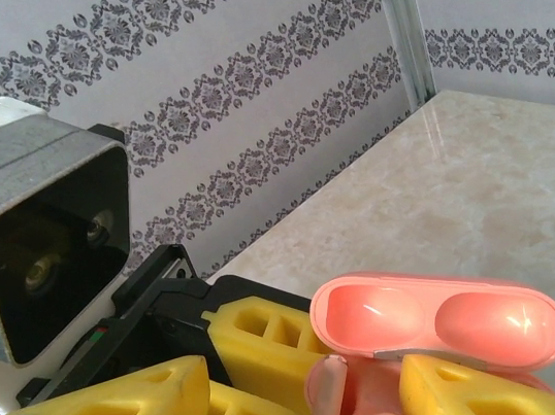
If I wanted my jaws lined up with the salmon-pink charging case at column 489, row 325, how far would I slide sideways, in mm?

Right 45 mm.

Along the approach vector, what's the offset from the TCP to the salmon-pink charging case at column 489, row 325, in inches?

0.3 in.

